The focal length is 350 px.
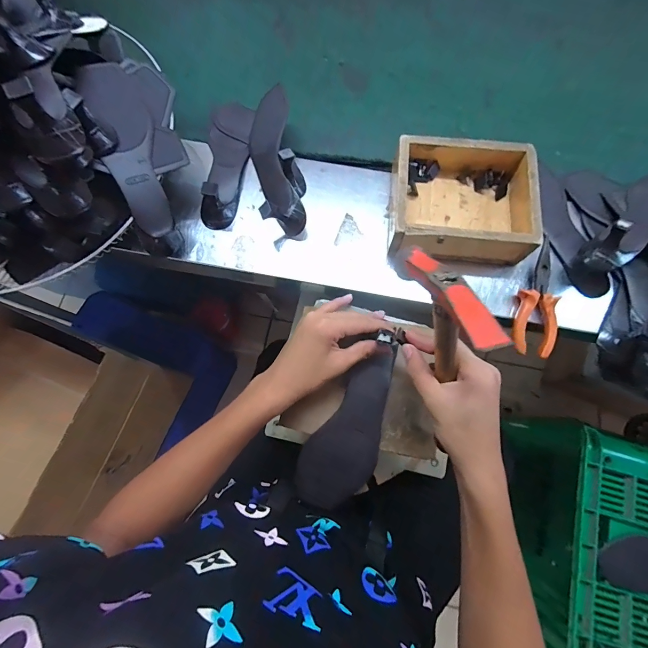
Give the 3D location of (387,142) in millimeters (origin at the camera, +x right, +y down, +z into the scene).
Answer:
(104, -298, 571)

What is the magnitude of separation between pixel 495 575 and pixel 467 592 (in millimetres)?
48

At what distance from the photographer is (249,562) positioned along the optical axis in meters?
0.274

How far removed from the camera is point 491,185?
499mm

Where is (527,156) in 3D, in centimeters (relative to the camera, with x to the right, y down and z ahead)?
(27.0, -22.3, 46.1)

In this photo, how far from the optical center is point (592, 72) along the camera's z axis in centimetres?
59.5

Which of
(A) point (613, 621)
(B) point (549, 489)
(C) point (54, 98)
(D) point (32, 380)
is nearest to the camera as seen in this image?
(C) point (54, 98)

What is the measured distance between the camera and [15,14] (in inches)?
18.77

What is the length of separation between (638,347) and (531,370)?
2.712 ft

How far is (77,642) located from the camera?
7.36 inches

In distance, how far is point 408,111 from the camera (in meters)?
0.583

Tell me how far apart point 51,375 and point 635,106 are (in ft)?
3.966

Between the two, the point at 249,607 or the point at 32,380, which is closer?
the point at 249,607

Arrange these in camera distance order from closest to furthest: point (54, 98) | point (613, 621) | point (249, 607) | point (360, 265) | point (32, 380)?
point (249, 607) → point (54, 98) → point (360, 265) → point (613, 621) → point (32, 380)

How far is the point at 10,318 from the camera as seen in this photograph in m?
0.668

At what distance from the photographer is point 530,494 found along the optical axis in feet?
3.697

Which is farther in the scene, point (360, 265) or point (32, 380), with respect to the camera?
point (32, 380)

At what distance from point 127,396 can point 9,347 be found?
286mm

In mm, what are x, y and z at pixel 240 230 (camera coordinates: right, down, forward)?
(-120, -134, 501)

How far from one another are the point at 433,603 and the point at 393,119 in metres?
0.708

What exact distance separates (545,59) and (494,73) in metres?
0.094

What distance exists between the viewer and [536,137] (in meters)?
0.559
